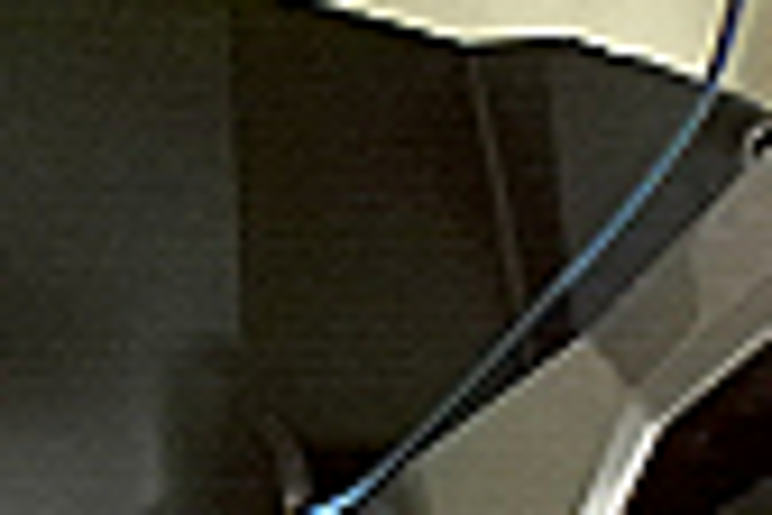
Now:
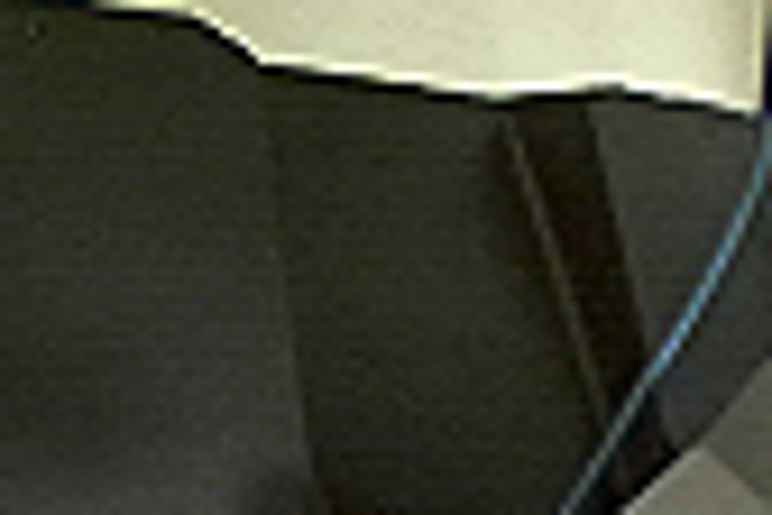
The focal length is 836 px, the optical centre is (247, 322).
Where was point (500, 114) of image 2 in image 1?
[467, 58]
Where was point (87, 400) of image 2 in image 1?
[39, 252]
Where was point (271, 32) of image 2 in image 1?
out of view
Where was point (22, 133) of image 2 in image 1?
[2, 6]
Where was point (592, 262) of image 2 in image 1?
[532, 198]
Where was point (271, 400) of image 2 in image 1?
[208, 274]
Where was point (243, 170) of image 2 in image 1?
[205, 66]
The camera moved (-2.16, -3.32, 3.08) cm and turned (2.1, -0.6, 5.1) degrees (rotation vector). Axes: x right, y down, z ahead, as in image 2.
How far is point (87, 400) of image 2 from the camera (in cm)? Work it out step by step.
In image 1: (39, 252)
Lens distortion: small
With the camera's turn undone = (39, 252) rotated by (-2.1, 0.6, -5.1) degrees = (45, 301)
Shift in y = 301 − 400 = -99 px
Pixels from centre = 301 − 322 = -21 px
Depth = (focal length × move down − pixels from centre × move ahead) / shift = (836 × (-3.32) − (-21) × 3.08) / (-99) = (-2775.52 − (-64.68)) / (-99) = -2710.84 / (-99) = 27.4 cm
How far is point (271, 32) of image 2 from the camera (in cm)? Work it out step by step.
In image 1: out of view, so can't triangulate
Depth by eye ≈ 69.4 cm
